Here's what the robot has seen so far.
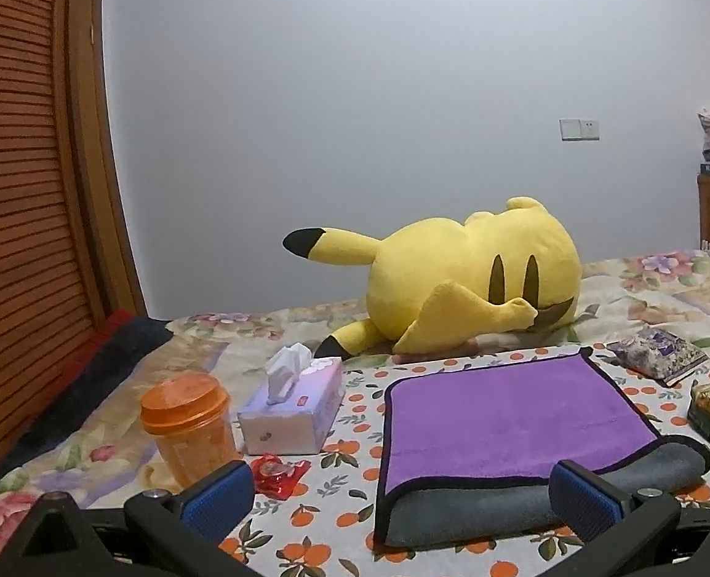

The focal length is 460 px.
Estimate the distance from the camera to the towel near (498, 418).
477 mm
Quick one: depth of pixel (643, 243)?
1713 mm
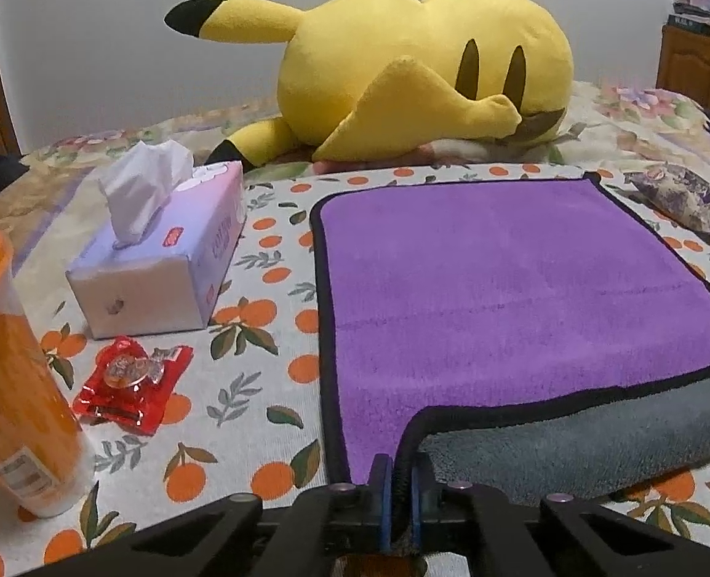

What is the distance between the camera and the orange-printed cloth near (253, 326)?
274 mm
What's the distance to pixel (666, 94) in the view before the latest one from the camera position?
1544 mm
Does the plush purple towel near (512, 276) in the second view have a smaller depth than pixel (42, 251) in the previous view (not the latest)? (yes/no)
yes
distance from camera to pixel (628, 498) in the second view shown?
159 mm
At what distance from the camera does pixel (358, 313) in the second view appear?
271 mm
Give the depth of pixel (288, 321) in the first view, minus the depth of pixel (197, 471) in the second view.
870 mm
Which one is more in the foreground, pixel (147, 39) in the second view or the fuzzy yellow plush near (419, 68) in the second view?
the fuzzy yellow plush near (419, 68) in the second view
